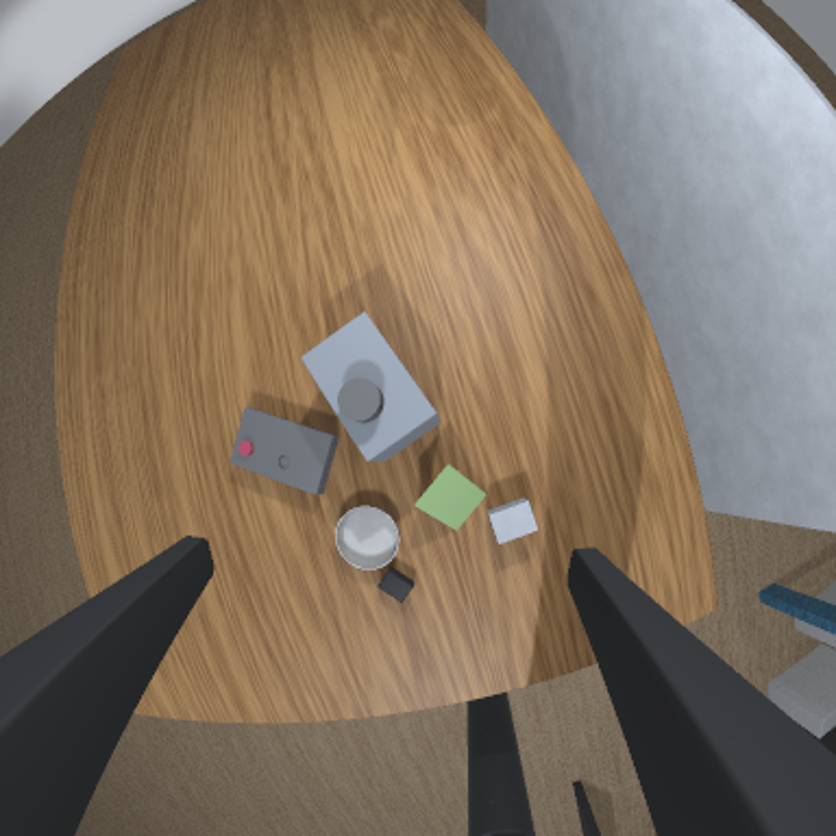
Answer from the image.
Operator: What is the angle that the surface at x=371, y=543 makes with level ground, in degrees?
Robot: 0
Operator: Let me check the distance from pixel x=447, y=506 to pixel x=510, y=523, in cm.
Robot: 5.9
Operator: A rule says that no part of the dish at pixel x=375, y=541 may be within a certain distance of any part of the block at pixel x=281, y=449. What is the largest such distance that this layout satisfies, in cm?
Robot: 3.2
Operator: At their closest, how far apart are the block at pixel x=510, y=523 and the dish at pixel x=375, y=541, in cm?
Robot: 8.5
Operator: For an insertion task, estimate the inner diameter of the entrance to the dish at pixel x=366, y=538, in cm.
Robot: 6.0
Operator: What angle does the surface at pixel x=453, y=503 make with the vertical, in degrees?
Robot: 46
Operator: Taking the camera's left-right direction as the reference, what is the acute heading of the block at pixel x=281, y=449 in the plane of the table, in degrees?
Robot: 17
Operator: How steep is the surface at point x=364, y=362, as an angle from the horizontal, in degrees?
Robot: 0
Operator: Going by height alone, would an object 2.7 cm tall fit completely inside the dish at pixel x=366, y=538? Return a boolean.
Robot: False
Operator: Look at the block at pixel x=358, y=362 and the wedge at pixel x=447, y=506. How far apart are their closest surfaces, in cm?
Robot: 3.7
